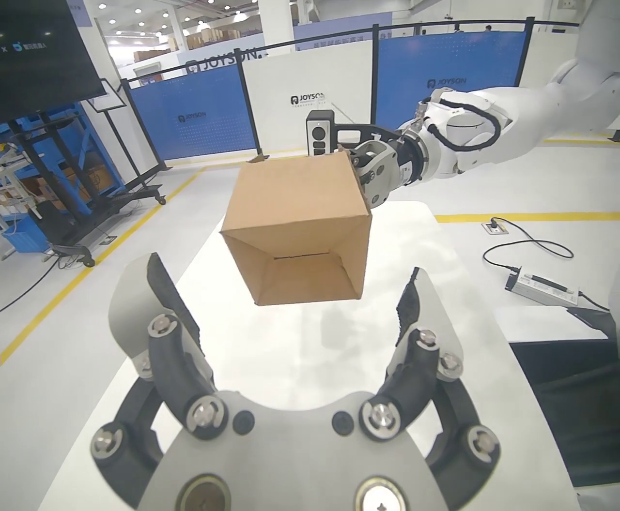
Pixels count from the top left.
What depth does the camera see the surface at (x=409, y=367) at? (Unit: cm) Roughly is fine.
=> around 7 cm
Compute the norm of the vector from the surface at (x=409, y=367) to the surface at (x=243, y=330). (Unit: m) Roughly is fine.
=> around 0.35 m
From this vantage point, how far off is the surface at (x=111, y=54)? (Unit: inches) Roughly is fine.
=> around 101 in
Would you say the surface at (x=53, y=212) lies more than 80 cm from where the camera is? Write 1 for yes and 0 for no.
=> 1
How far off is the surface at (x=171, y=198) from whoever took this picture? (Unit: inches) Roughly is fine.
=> around 97 in
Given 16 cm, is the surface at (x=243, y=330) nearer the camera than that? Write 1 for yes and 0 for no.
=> 0
